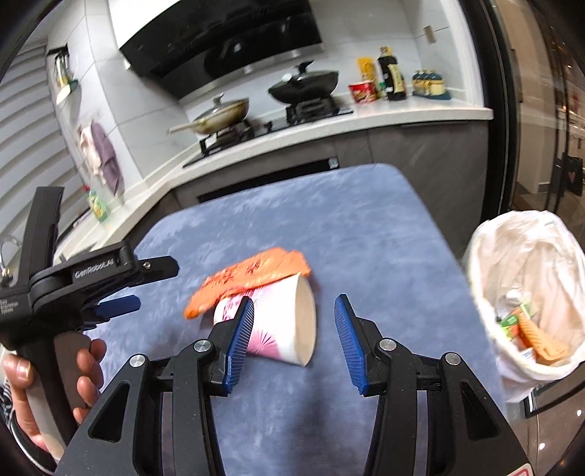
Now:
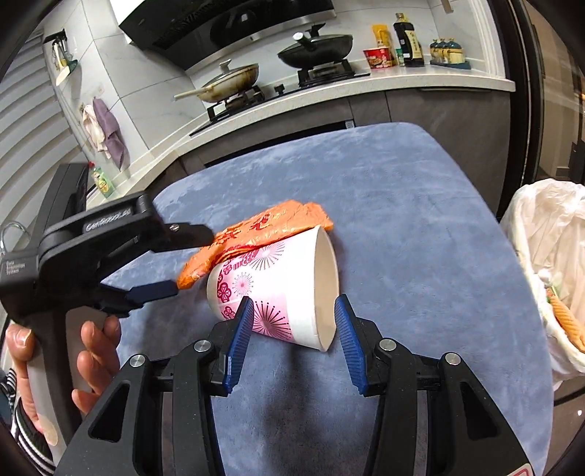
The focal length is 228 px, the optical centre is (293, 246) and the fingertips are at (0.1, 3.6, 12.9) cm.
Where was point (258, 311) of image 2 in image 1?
[254, 336]
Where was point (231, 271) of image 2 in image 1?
[233, 307]
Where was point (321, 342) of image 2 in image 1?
[301, 359]
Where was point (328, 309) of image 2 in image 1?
[307, 335]
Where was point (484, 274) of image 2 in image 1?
[436, 304]
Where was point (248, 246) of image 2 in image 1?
[246, 288]
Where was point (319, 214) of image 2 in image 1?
[299, 263]
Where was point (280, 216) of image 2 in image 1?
[269, 263]
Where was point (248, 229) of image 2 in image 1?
[244, 272]
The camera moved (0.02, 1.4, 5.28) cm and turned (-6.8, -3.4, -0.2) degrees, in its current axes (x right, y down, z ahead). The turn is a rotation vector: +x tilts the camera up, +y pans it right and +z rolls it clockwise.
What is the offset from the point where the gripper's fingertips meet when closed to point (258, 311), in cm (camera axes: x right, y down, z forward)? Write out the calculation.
Same point in image 1: (254, 336)
Lens distortion: too large to triangulate
Depth by eye ≈ 13.9 cm
Right of the camera ≈ -2.3 cm
Down from the camera ≈ 4.1 cm
Offset = (right, down, depth) − fingertips = (-2.3, 4.1, 13.9) − (0.1, 3.6, 12.9) = (-2.4, 0.5, 1.0) cm
If I closed now, would that point be between the fingertips? maybe
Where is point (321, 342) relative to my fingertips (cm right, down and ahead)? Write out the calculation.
Same point in image 1: (301, 359)
Lens distortion: too large to triangulate
Depth by eye ≈ 12.8 cm
Right of the camera ≈ 1.7 cm
Down from the camera ≈ 5.8 cm
Offset = (right, down, depth) − fingertips = (1.7, 5.8, 12.8) − (0.1, 3.6, 12.9) = (1.6, 2.2, -0.1) cm
If I closed now, would that point be between the fingertips? no
